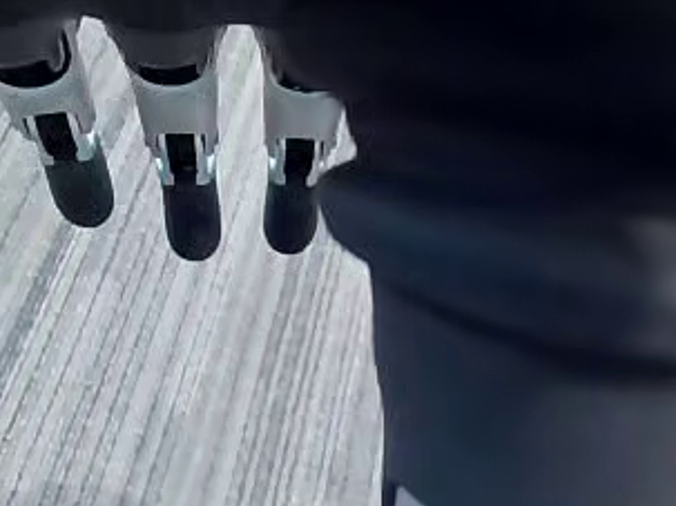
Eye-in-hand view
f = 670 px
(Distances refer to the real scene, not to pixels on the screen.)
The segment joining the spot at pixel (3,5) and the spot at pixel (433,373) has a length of 6.2 centimeters.
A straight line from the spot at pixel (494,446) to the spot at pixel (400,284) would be 1.8 centimeters long.
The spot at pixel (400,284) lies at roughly 6.4 centimeters from the camera.
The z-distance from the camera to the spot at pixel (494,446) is 6.3 centimeters.
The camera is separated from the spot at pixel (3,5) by 7.8 centimeters.
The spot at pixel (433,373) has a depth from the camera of 6.5 centimeters.
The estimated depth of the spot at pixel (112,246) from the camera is 41.0 centimeters.
